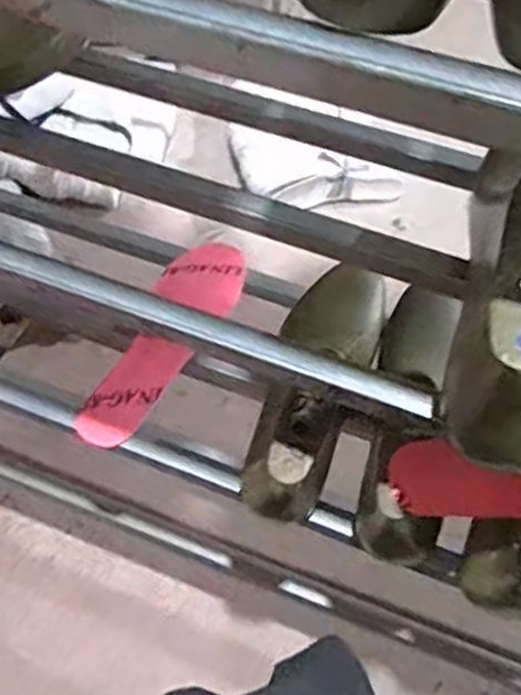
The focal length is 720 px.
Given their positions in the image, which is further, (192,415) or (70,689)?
(192,415)

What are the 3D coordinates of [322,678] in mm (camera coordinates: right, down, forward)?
(51, 266, 588)

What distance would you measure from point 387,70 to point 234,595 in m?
0.811

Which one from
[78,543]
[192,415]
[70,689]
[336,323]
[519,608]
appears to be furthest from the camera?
[192,415]

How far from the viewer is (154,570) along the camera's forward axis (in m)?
0.946

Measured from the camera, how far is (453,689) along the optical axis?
34.04 inches

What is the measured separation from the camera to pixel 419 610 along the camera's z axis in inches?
35.98

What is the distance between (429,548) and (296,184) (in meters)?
0.906

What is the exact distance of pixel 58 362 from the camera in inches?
46.07

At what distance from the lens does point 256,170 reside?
1.332 m

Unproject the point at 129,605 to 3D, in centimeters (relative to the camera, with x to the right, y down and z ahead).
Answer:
(-16.3, 32.3, 92.3)

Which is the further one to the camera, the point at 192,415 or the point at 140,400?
the point at 192,415

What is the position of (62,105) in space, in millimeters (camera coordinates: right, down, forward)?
(-349, -429, 1269)

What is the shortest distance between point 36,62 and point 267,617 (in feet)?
2.274

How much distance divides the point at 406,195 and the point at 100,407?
0.868m

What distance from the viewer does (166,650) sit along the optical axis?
0.894 meters

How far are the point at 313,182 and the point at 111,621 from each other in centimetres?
81.4

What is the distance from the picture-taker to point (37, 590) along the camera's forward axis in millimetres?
943

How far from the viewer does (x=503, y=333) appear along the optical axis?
0.299m

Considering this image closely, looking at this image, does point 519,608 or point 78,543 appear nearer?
point 519,608

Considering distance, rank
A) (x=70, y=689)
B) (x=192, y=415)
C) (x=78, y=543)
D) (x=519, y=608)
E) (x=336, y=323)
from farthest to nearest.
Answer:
(x=192, y=415) → (x=78, y=543) → (x=70, y=689) → (x=336, y=323) → (x=519, y=608)

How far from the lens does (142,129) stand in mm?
1379

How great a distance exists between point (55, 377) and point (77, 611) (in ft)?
1.277
